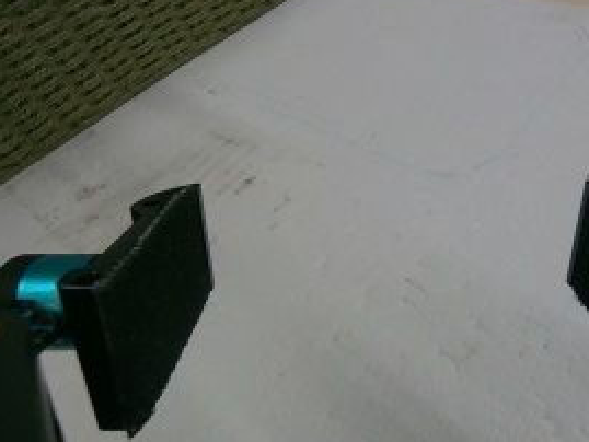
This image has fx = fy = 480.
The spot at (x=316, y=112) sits 0.330 meters from the camera.
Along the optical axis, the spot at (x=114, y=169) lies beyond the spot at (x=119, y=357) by 0.275 meters.
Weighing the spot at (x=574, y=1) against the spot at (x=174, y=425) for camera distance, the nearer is the spot at (x=174, y=425).
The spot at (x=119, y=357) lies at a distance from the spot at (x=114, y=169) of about 0.297 meters.
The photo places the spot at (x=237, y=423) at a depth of 0.198 meters.
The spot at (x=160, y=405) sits 0.215 meters from the camera.
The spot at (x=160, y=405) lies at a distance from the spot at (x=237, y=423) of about 0.039 meters.
